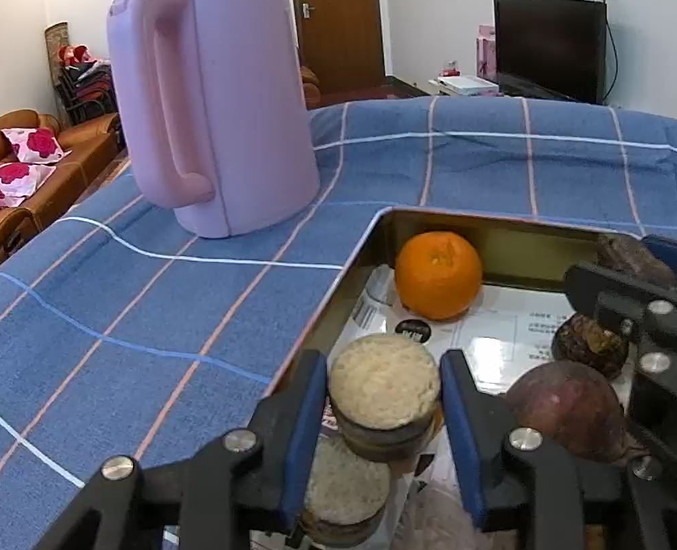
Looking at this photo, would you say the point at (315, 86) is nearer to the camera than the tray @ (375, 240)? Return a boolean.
false
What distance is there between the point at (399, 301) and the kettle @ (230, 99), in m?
About 0.182 meters.
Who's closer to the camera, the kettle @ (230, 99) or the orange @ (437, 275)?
Looks like the orange.
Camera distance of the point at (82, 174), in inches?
Approximately 85.1 inches.
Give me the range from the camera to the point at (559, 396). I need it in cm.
The point at (559, 396) sits about 11.4 centimeters away.
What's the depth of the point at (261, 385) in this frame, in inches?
It's about 7.6 inches away.
